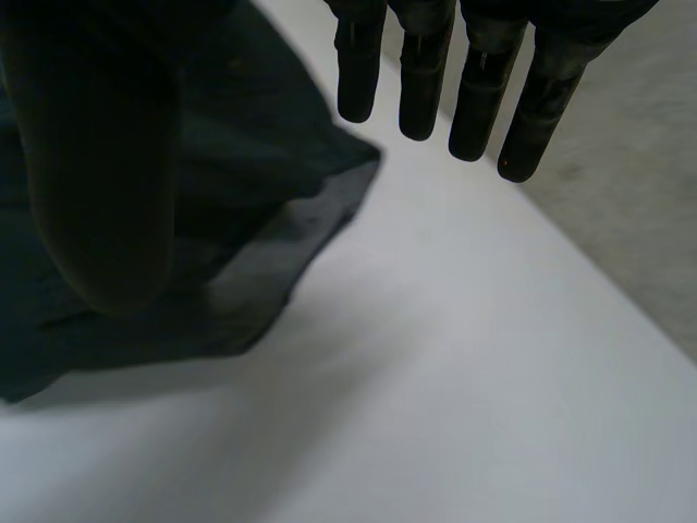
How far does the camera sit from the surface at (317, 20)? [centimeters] Roughly 77.2 centimeters from the viewpoint.
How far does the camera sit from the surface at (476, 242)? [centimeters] Roughly 52.5 centimeters from the viewpoint.
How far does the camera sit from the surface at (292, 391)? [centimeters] Roughly 33.3 centimeters from the viewpoint.
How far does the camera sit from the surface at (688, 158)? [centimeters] Roughly 55.0 centimeters from the viewpoint.
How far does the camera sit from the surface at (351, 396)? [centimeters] Roughly 34.9 centimeters from the viewpoint.
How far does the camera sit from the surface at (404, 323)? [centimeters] Roughly 41.2 centimeters from the viewpoint.
